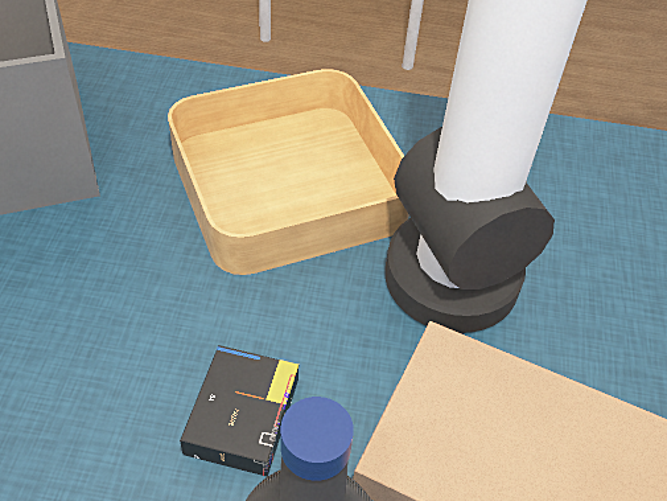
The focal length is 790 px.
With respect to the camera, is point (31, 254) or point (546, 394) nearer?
point (546, 394)

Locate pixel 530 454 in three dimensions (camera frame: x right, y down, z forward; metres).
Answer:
(0.152, 0.158, 0.610)

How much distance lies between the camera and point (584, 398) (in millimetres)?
644

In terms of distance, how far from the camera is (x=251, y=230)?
0.787m

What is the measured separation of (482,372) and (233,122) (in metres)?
0.404

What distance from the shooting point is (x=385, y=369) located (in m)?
0.695

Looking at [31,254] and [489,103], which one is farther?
[31,254]

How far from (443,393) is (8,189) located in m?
0.458

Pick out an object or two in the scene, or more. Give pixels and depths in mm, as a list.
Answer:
- box (241, 410): 631 mm
- bin (285, 169): 845 mm

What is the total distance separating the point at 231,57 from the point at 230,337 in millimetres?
1444

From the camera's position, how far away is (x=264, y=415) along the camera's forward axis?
0.629m

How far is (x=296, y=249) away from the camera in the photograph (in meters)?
0.753

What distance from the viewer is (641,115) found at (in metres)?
1.961

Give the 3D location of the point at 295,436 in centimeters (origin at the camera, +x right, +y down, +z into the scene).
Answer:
(-1.6, 7.6, 32.1)

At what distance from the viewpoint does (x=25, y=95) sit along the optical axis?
69.5 centimetres

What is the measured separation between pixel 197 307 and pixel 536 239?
0.308m

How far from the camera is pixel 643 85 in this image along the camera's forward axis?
2.040 meters
